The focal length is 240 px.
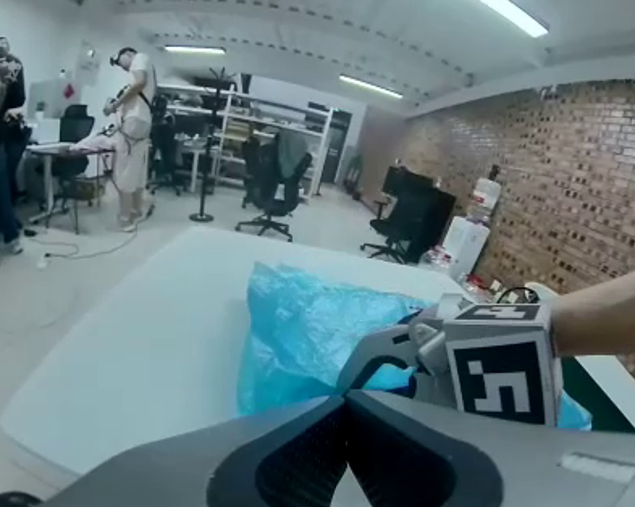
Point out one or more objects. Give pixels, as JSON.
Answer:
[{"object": "bag", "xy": [299, 328]}]

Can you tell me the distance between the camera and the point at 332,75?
4034mm

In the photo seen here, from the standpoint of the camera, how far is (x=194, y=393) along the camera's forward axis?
0.223 meters

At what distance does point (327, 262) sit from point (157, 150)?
3.702 meters

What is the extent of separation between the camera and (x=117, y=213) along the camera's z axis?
7.551ft

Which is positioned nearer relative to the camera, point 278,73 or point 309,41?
point 309,41

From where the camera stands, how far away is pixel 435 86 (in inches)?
133.98

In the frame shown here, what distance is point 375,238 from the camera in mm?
3558

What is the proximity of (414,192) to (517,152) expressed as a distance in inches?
48.36

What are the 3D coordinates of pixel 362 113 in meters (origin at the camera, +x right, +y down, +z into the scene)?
(0.950, -3.065, 4.855)

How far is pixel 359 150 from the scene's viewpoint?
17.147 ft

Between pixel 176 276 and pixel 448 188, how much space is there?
3.346 m

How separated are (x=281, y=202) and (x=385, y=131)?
3.599 m

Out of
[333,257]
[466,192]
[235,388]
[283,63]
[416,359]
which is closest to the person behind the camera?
[416,359]

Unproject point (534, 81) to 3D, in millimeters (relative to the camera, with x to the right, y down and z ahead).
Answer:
(2113, -1760, 1604)

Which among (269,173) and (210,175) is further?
(210,175)

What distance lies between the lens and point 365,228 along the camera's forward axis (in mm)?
3981

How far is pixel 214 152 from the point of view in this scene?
165.80 inches
